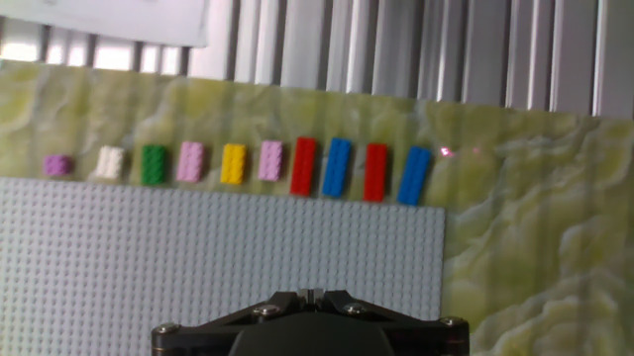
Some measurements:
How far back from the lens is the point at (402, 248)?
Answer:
37.8 centimeters
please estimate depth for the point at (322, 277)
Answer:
37.6 centimeters
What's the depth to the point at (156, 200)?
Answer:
37.4 centimeters
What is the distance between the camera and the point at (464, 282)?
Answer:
38.1 centimeters
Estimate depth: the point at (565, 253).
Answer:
38.5 centimeters
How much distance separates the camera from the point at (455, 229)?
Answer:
38.3 centimeters
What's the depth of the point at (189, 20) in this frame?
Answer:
38.3 centimeters
